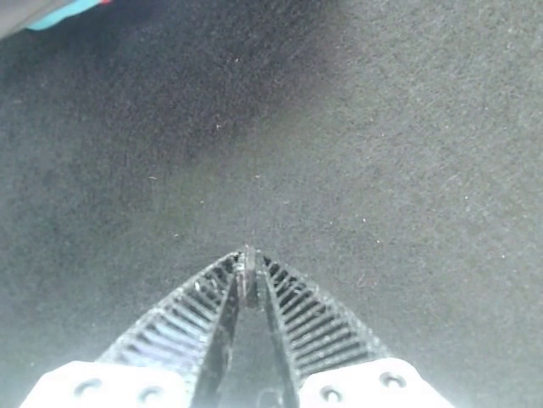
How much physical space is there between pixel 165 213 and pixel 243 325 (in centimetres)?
5.1

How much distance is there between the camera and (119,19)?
0.529 ft

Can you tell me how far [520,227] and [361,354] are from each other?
0.081 metres

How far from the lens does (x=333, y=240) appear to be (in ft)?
0.450

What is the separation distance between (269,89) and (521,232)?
0.332ft

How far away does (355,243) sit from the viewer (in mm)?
136

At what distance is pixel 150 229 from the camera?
147 mm

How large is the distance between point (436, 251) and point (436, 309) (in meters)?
0.019

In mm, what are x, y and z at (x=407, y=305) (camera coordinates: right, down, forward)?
(48, 36, 131)

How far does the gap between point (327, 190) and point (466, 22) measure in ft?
0.261

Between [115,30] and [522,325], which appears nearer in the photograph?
[522,325]

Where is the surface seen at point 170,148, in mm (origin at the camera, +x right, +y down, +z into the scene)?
(-38, -19, 150)

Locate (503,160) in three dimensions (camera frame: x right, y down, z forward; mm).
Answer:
(81, -13, 133)

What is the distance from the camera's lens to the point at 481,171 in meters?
0.133

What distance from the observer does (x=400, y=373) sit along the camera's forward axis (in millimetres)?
77

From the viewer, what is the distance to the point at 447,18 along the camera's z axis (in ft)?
0.467

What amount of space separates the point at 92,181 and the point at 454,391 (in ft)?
0.492

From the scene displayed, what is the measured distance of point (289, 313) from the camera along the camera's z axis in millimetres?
98

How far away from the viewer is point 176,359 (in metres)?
0.084

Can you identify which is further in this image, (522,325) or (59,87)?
(59,87)
